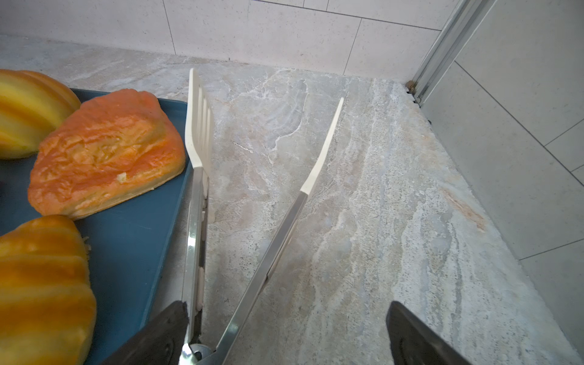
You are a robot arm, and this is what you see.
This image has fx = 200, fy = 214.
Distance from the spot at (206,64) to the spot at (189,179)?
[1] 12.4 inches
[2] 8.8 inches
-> [2] 8.8 inches
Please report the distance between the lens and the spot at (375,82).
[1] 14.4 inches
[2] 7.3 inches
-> [1] 14.4 inches
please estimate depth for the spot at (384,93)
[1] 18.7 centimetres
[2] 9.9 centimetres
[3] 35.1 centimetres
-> [3] 35.1 centimetres
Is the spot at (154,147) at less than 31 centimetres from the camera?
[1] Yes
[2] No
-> [1] Yes
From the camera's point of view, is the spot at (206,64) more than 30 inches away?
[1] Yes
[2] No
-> [2] No
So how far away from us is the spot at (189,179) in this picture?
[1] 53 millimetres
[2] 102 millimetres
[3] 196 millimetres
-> [3] 196 millimetres
